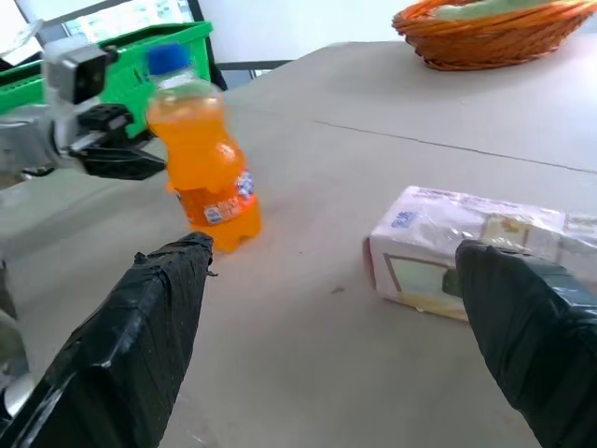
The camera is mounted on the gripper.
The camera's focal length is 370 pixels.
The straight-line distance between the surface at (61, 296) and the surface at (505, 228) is 340 millimetres.
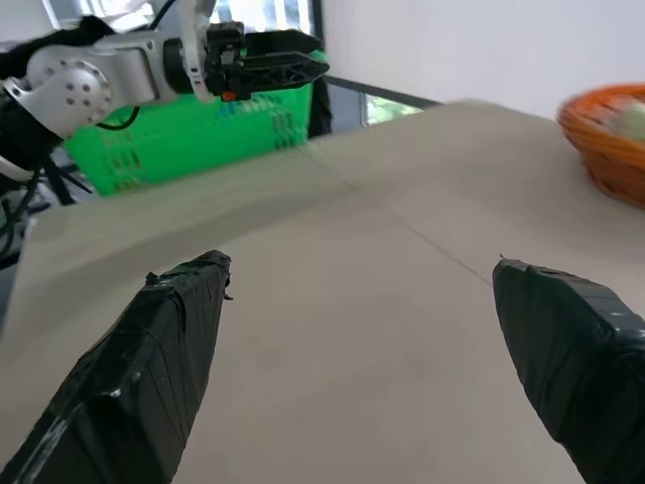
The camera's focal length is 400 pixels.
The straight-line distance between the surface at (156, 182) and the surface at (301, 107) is 253 millimetres.
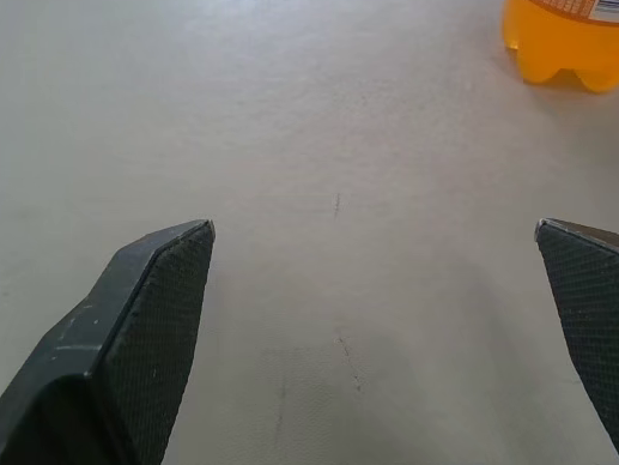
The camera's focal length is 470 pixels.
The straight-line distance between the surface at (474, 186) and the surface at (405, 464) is 87 millimetres.
